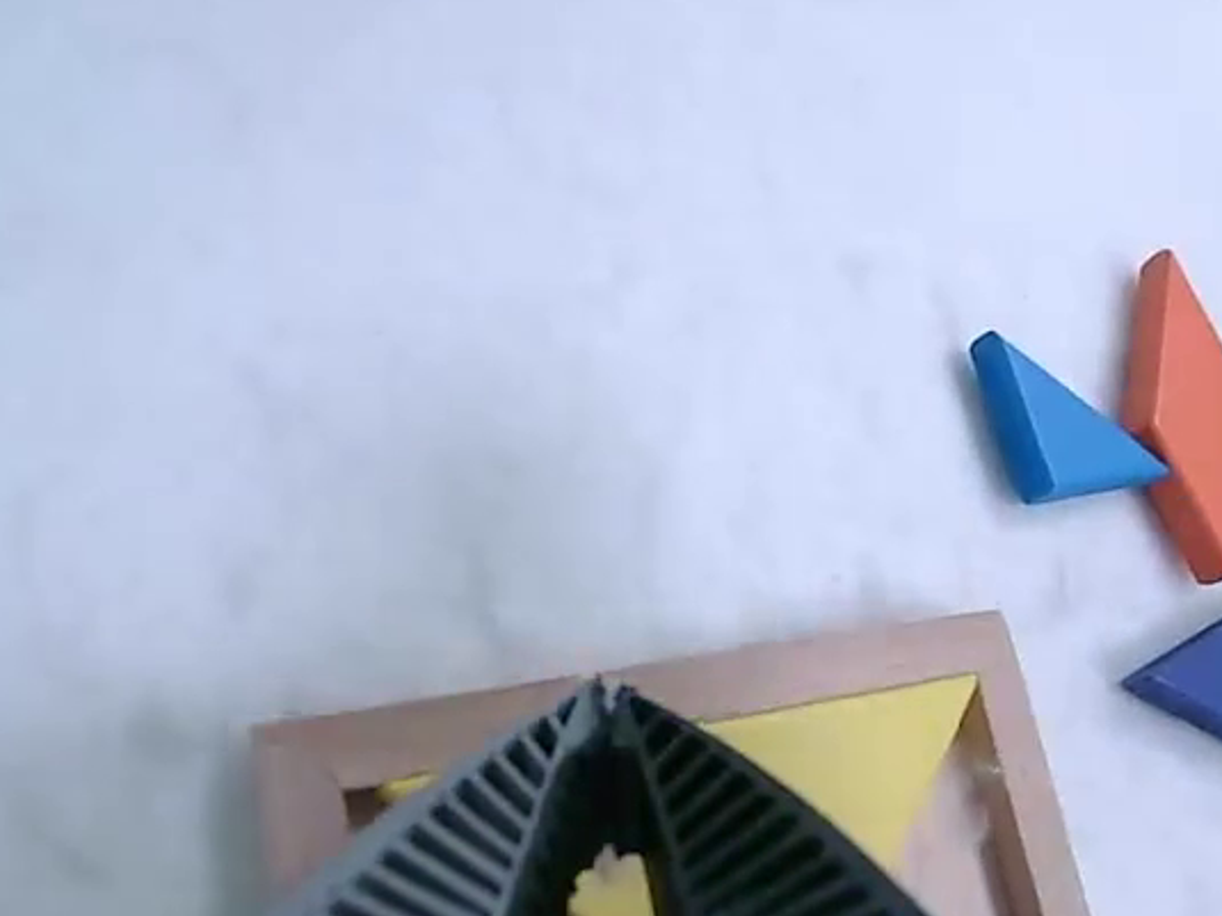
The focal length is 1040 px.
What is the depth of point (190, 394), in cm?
13.2
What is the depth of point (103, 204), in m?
0.133
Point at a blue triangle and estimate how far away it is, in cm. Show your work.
Pixel: (1054, 426)
Endpoints: (1010, 484), (1078, 395)
Apparent span = sqrt((1078 - 1010)**2 + (484 - 395)**2) = 112 px
Physical span ~ 2.0 cm
Depth = focal length * physical span / apparent span = 1040 * 2.0 / 112 = 18.6 cm
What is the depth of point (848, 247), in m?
0.178
